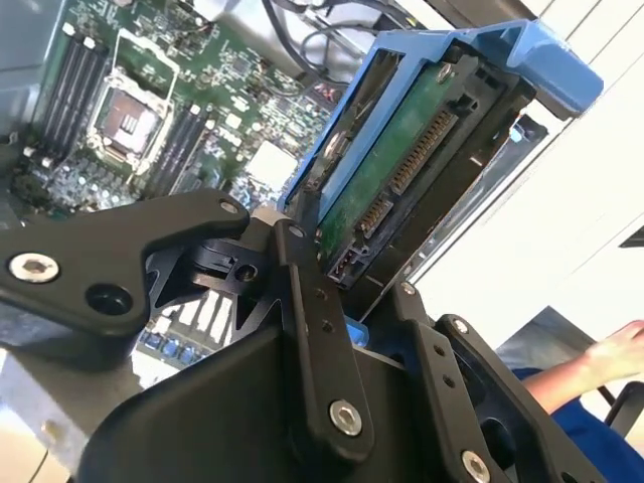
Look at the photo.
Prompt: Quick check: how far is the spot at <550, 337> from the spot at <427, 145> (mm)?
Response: 1210

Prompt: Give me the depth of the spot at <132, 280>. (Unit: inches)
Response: 2.9

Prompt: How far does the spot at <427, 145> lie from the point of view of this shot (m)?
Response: 0.108

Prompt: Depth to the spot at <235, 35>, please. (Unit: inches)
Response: 16.4

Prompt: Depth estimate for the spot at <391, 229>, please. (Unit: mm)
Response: 115

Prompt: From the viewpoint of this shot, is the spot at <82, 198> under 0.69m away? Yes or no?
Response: yes

